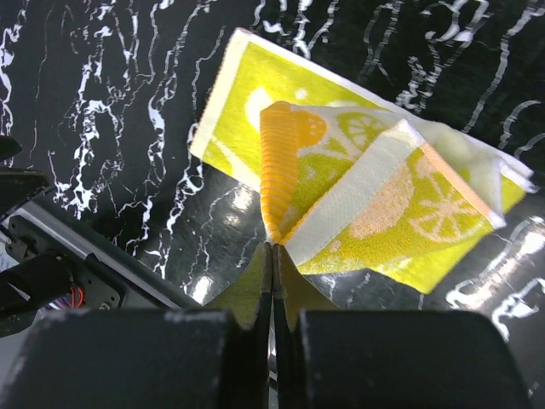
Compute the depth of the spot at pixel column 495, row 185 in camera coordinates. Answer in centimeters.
22.8 centimeters

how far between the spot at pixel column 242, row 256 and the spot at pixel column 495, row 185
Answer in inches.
9.5 inches

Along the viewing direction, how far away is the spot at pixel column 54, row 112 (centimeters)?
39.5 centimeters

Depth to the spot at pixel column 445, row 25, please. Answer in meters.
0.250 meters

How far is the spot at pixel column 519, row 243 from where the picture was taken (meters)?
0.273 meters

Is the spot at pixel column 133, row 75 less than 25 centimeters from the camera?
nope

